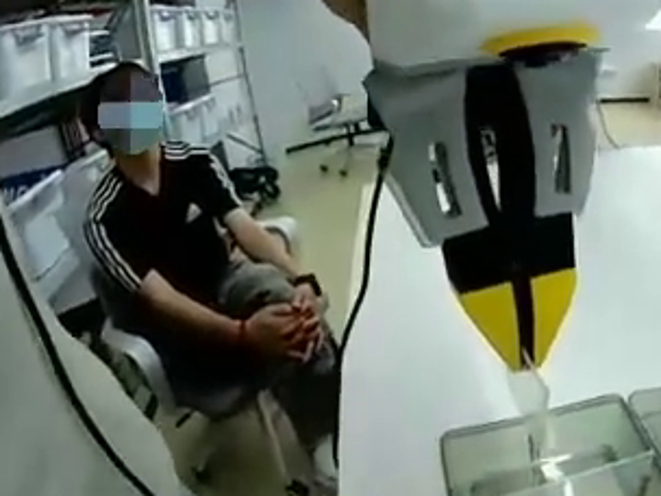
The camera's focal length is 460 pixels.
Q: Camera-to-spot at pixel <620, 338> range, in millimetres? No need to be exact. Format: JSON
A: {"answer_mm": 324}
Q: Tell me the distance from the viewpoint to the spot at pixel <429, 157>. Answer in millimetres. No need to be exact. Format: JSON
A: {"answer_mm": 154}
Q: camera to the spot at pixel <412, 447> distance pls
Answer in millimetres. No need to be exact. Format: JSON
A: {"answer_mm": 302}
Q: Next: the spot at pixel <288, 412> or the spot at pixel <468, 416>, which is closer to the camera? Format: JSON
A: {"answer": "spot at pixel <468, 416>"}
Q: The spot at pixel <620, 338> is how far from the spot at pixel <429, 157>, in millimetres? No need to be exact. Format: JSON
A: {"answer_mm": 289}
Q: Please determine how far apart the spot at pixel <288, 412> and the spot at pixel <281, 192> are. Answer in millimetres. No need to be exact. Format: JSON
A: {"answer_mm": 2799}
